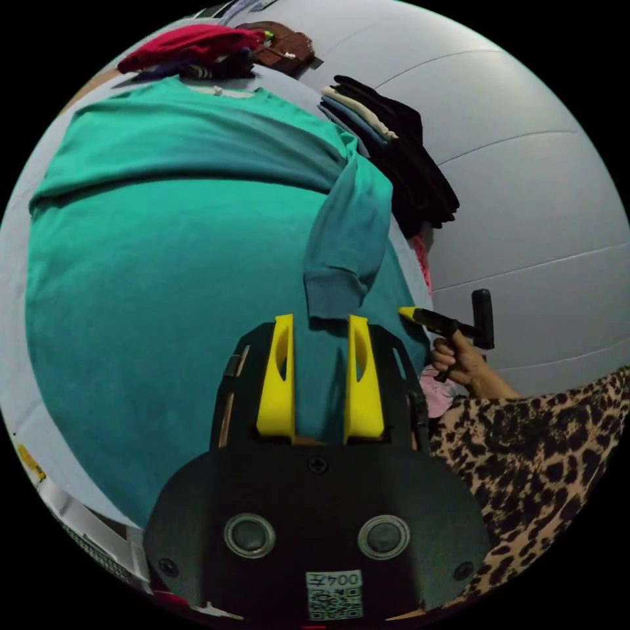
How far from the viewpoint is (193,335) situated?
0.148 m

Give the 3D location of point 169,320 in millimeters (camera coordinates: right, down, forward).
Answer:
(-133, -1, 135)

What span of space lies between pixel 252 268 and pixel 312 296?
0.084m

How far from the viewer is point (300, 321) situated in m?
0.227

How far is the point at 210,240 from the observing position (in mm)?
168

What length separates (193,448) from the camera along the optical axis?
125 millimetres

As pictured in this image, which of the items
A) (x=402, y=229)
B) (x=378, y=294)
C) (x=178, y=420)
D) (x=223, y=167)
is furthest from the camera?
(x=402, y=229)

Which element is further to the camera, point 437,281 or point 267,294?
point 437,281

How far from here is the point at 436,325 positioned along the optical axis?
0.297m

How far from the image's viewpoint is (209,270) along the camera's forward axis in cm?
16.5

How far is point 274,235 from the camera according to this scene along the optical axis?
0.221m

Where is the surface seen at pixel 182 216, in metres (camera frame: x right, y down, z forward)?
(-0.145, -0.113, 0.148)

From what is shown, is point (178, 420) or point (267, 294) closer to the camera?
point (178, 420)

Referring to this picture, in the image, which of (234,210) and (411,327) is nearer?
(234,210)

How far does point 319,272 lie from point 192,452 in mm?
258

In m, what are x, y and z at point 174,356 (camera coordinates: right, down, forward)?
(-0.127, 0.030, 0.133)

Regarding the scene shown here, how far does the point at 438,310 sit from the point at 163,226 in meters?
1.277

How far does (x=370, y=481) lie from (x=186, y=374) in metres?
0.164

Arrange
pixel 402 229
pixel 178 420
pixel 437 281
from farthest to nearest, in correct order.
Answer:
pixel 437 281 > pixel 402 229 > pixel 178 420

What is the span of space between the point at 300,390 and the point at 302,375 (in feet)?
0.062

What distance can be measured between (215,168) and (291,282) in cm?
18.4

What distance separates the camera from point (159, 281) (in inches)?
5.16

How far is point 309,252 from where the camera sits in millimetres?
253
